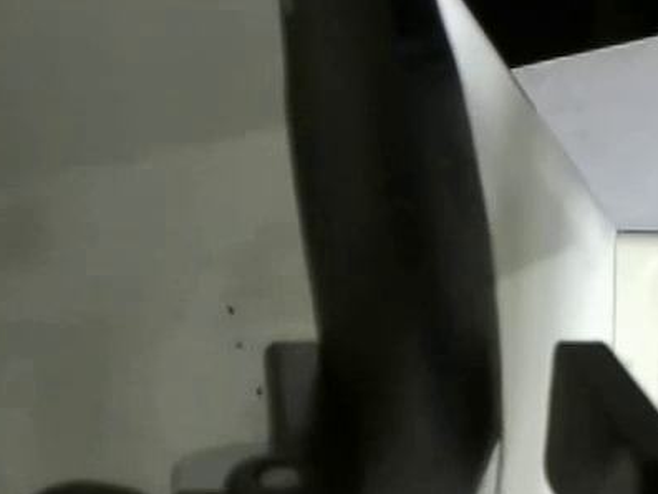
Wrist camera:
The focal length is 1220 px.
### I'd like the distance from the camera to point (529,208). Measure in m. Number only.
0.358

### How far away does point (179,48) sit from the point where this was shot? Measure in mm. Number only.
217

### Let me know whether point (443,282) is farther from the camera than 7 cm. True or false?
True.

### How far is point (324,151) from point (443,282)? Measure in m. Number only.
0.021

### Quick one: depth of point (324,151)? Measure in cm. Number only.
14.4

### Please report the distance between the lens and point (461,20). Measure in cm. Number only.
32.2

